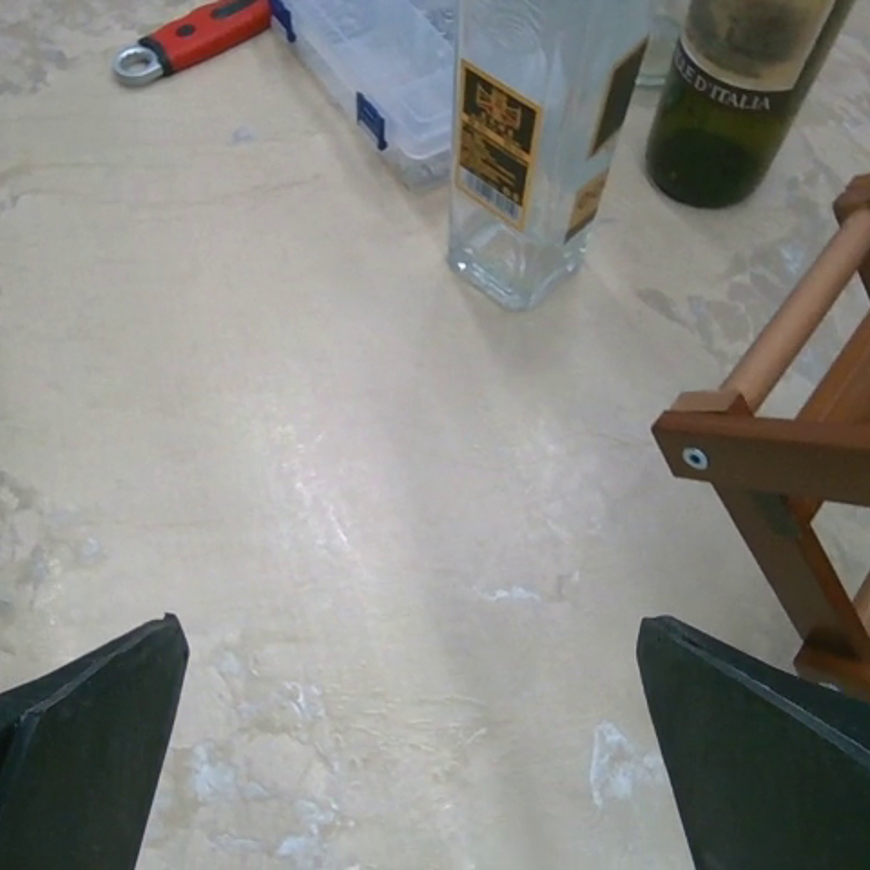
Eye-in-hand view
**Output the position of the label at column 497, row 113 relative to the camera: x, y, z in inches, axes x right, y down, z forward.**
1.2, -5.5, 13.1

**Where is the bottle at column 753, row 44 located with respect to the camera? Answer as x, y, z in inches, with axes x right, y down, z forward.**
6.2, -7.6, 14.8

